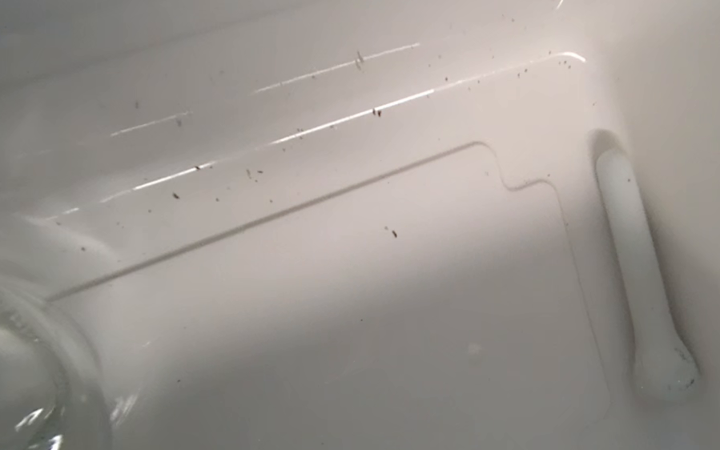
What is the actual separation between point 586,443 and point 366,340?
4.04 inches

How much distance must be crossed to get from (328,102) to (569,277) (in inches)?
4.21

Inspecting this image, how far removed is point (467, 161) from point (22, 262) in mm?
130

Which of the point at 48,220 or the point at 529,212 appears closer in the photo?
the point at 48,220

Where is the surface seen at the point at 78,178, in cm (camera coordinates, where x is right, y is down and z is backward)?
(-7.4, -1.1, -16.7)

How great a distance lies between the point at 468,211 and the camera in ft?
0.616

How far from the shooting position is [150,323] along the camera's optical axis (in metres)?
0.171

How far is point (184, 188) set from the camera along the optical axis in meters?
0.172

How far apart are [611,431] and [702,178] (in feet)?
0.344

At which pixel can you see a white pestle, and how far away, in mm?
[637, 263], 192 mm

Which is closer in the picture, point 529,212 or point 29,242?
point 29,242

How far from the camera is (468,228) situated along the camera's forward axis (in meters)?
0.188

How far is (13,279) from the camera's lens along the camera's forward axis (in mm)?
163

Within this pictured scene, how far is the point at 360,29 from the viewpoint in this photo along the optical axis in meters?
0.176

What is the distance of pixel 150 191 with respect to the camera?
0.171 metres

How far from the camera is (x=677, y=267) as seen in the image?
187 mm

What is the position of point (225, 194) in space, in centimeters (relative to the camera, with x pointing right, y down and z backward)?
(-3.8, -0.8, -17.4)

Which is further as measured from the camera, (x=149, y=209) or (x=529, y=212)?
(x=529, y=212)
